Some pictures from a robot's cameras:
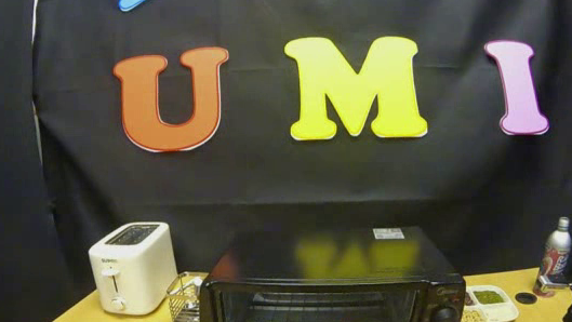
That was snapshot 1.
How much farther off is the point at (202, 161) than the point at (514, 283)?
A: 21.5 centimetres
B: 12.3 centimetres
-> A
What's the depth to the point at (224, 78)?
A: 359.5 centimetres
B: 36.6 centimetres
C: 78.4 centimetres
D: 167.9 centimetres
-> C
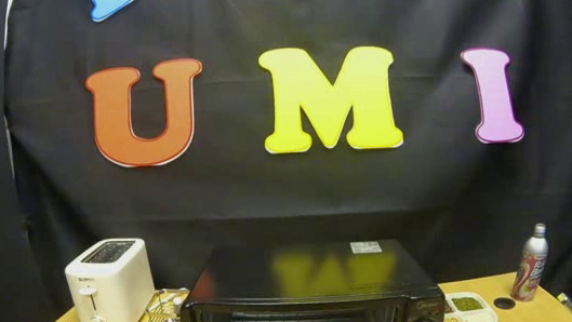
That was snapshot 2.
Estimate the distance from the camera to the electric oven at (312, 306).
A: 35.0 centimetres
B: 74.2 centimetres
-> A
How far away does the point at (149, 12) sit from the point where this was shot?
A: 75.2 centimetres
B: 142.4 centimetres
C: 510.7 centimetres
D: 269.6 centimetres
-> A
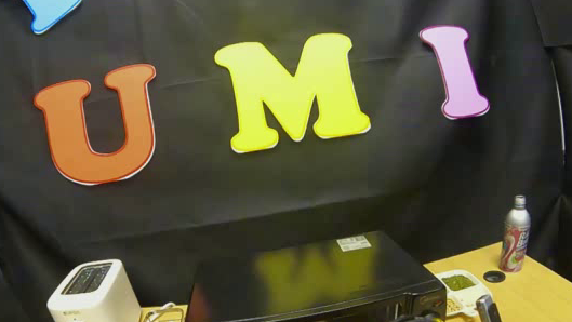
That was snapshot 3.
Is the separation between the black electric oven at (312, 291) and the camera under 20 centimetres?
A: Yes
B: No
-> B
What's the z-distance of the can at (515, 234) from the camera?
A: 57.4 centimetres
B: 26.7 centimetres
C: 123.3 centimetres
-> A
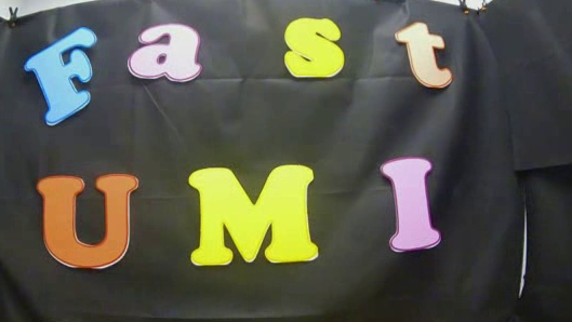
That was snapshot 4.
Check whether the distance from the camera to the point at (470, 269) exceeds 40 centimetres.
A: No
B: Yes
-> B
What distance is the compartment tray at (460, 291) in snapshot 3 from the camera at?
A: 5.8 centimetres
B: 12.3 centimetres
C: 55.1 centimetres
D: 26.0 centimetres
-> C
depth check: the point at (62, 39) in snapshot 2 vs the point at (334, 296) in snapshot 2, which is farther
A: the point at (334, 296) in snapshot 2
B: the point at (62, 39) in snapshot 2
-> B
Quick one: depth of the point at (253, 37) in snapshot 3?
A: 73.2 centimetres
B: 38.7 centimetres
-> A
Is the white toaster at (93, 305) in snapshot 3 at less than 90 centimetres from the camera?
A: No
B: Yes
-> B
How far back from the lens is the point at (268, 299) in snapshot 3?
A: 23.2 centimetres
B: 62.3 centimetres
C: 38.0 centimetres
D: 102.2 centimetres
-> C
